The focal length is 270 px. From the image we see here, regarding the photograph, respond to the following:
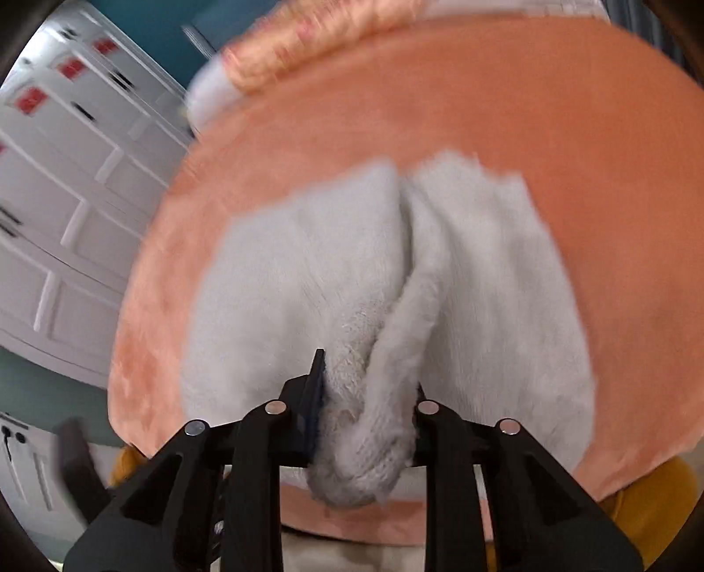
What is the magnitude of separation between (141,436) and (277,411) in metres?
0.453

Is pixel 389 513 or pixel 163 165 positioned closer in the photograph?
pixel 389 513

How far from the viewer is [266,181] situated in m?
0.392

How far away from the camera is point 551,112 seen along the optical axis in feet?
0.665

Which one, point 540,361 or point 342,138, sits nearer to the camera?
point 540,361

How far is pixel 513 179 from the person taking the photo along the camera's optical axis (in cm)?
19.6

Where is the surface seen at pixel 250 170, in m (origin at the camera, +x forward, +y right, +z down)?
(0.442, -0.186, -0.212)

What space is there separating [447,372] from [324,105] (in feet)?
1.627

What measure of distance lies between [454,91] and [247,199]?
0.356 m

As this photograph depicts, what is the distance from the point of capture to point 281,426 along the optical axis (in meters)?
0.073

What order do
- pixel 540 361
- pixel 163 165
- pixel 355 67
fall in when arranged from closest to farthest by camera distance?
pixel 540 361
pixel 355 67
pixel 163 165

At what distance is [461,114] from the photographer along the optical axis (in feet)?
0.859

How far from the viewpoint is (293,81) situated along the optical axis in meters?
0.633

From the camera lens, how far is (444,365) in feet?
0.484

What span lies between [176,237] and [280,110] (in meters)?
0.381

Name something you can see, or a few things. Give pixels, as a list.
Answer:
- bedspread (593, 175)
- garment (307, 273)

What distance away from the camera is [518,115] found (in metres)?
0.222

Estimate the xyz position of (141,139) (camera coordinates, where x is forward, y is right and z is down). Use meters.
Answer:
(1.073, -1.265, -0.880)
